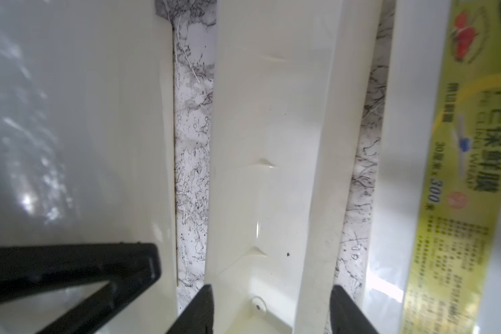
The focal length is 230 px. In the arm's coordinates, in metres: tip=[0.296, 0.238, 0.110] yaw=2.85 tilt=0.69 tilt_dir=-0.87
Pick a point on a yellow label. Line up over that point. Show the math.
Yellow label: at (494, 19)
Where the gripper would land: (348, 230)
Error right in the picture: about 0.068 m
Error up in the picture: about 0.109 m
Picture right, in the arm's axes = (cos(yaw), sin(yaw)) = (cos(2.85), sin(2.85)) = (-0.958, 0.287)
Picture up, in the arm's axes = (-sin(yaw), cos(yaw)) = (-0.287, -0.958)
Move = error right * picture right + error up * picture up = 0.068 * (-0.958, 0.287) + 0.109 * (-0.287, -0.958) = (-0.096, -0.085) m
Goal = tip + move = (0.296, 0.238) + (-0.096, -0.085) = (0.200, 0.153) m
Length of the move = sqrt((-0.096)^2 + (-0.085)^2) = 0.128 m
Lined up before moving (within 0.02 m)? 0.128 >= 0.02, so no
